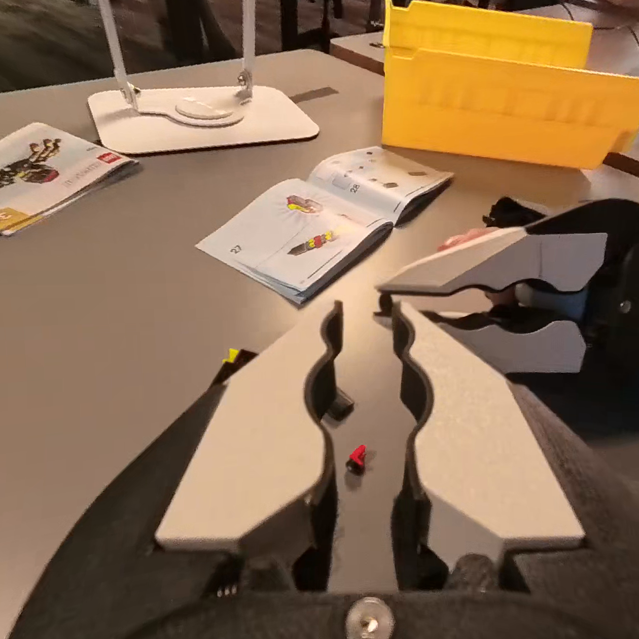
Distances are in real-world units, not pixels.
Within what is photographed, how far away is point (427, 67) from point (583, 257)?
34.3 cm

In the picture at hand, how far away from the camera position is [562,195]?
1.434 feet

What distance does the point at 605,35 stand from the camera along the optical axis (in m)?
1.047

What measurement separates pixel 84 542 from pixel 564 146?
55.8 cm

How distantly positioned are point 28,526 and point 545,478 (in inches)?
8.45

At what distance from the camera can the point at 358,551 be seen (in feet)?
0.589

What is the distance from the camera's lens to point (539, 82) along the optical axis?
1.343ft

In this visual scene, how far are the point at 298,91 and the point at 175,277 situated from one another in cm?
42.0

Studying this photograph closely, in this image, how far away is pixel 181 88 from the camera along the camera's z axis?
22.24 inches

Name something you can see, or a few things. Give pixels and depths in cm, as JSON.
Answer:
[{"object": "yellow bin", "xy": [508, 108], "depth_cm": 43.6}, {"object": "open instruction booklet", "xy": [324, 224], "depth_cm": 34.8}, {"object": "grey table", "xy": [45, 361], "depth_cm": 25.5}]

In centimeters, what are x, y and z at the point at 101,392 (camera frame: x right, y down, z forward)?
(-11.6, 4.3, 24.1)

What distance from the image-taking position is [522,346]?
16.7 centimetres

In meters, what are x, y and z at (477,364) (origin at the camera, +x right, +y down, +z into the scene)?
(0.041, 0.012, 0.097)

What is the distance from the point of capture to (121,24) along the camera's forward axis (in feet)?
10.704

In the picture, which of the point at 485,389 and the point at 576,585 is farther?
the point at 485,389

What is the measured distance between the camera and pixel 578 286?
0.545 feet
